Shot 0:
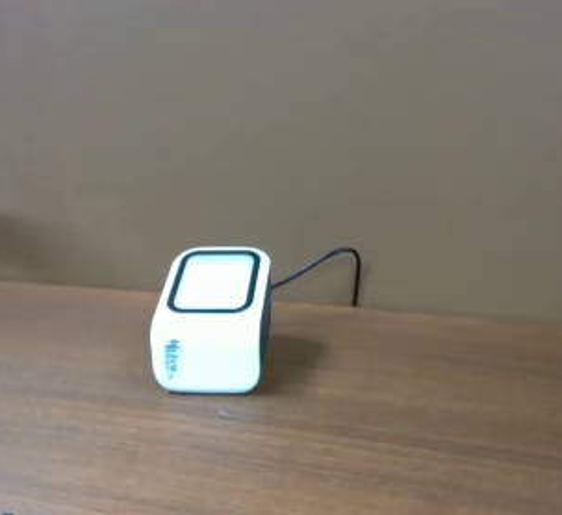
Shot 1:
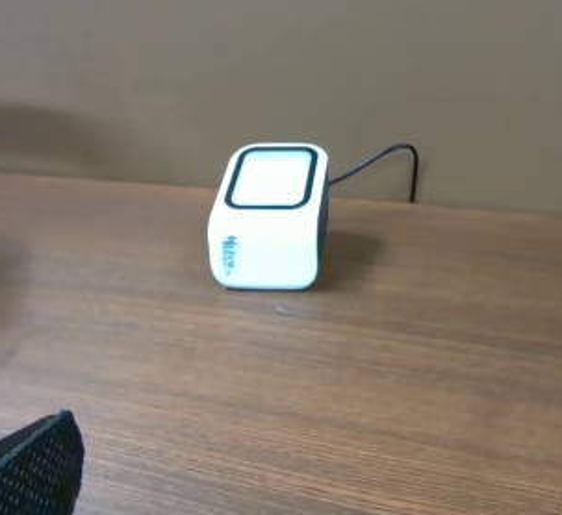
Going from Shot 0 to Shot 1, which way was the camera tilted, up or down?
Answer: Down.
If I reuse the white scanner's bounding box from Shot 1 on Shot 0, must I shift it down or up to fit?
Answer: Down.
